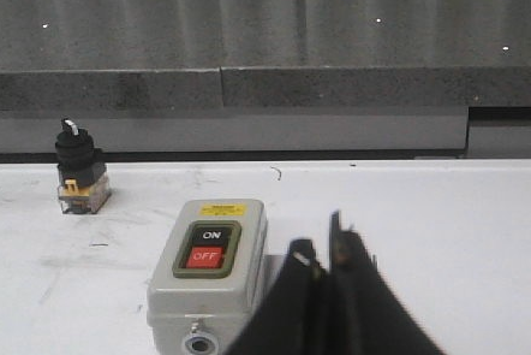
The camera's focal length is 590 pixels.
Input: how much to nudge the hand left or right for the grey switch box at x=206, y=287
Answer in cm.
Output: left 6.4 centimetres
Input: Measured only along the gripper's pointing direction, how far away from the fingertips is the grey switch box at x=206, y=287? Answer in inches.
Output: about 6.7 inches
